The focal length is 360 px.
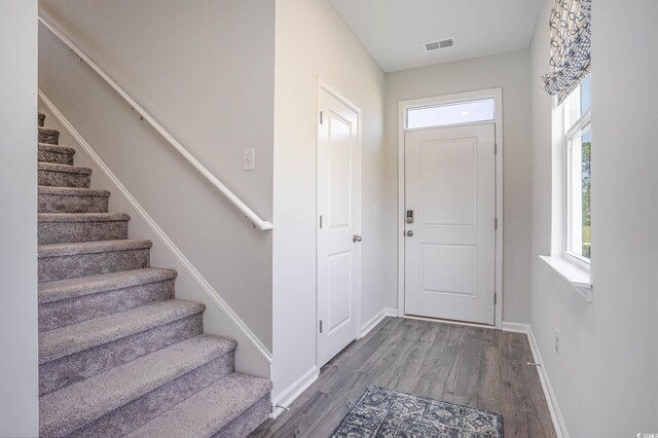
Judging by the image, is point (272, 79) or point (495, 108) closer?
point (272, 79)

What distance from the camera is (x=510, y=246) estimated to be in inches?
139

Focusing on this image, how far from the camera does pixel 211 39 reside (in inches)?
87.2

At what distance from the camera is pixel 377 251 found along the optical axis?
3.80 m

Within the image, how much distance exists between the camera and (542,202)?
2.69 metres

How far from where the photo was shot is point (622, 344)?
40.8 inches

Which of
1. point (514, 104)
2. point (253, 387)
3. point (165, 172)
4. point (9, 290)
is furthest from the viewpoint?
point (514, 104)

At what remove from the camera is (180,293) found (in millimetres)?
2320

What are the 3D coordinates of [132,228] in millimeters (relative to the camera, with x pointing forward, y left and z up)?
(2547, 1402, -70)

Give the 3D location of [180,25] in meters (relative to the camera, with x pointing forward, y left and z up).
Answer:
(2.32, 0.97, 1.26)

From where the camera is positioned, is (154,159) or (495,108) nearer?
(154,159)

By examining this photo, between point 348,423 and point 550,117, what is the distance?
225 cm

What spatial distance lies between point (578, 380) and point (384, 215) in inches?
103

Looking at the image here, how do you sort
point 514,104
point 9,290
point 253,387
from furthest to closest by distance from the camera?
1. point 514,104
2. point 253,387
3. point 9,290

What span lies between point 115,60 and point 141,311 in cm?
184

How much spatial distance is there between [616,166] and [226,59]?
79.1 inches

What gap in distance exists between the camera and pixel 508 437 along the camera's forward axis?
183cm

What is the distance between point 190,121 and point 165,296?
1127mm

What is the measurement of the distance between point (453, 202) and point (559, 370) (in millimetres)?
2085

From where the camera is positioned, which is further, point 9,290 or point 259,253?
point 259,253

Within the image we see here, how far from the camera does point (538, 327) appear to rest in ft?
9.23

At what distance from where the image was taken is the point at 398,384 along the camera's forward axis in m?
2.39

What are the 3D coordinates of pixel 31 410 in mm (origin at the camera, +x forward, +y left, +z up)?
(1047, 871, -561)
